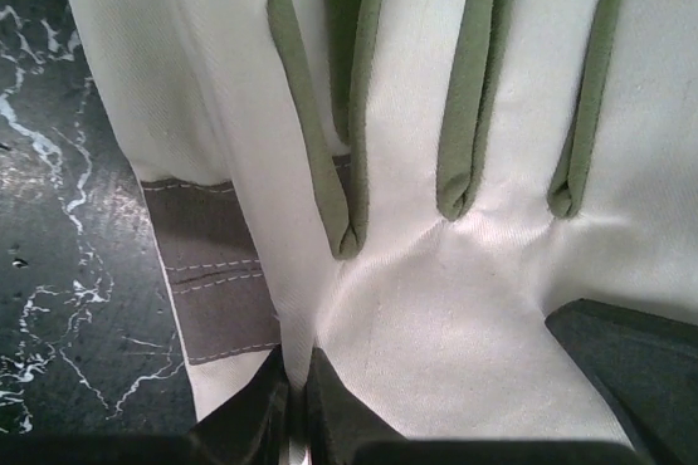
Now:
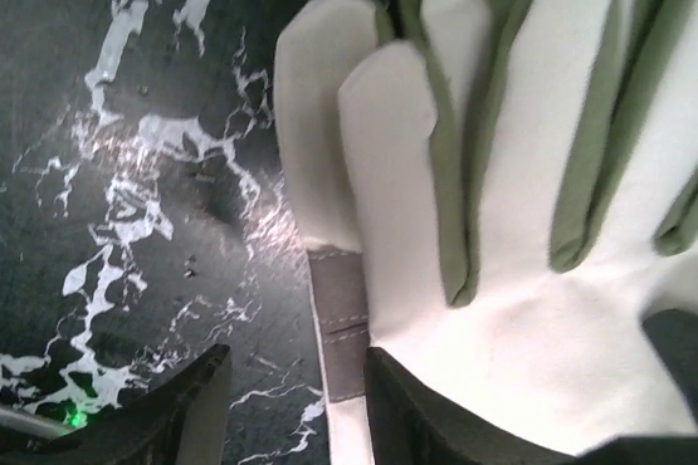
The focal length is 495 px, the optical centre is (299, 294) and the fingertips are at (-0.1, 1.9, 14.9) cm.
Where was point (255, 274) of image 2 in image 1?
[93, 247]
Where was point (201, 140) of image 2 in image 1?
out of view
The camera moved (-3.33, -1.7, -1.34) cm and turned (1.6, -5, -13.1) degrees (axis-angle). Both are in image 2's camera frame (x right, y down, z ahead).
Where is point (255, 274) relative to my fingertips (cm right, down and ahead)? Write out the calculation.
Same point in image 1: (93, 247)
Lens distortion: small
Without the rotation = (93, 247) rotated by (-1.6, 5, 13.1) degrees = (156, 223)
Disparity in x = 156 - 255 = -99 px
Pixels from centre = 156 - 299 = -143 px
Depth = (focal length * move right - pixels from centre * move ahead) / disparity = (495 * (-3.33) - (-143) * (-1.34)) / (-99) = (-1648.35 - 191.62) / (-99) = -1839.97 / (-99) = 18.6 cm
Right of the camera = (x - centre x) * depth / focal length = (255 - 299) * 18.6 / 495 = -1.7 cm
Down from the camera = (y - centre y) * depth / focal length = (274 - 294) * 18.6 / 495 = -0.8 cm
Offset = (right, down, depth) - fingertips = (-1.7, -0.8, 18.6) - (-0.1, 1.9, 14.9) = (-1.6, -2.7, 3.7) cm
Between the fingers? no
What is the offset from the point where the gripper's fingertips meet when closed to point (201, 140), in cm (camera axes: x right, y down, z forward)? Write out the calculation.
Same point in image 1: out of view, so can't triangulate
Depth by eye ~ 15.3 cm
Right of the camera = (x - centre x) * depth / focal length = (201 - 299) * 15.3 / 495 = -3.0 cm
Down from the camera = (y - centre y) * depth / focal length = (140 - 294) * 15.3 / 495 = -4.8 cm
Offset = (right, down, depth) - fingertips = (-3.0, -4.8, 15.3) - (-0.1, 1.9, 14.9) = (-2.9, -6.7, 0.4) cm
Between the fingers? no
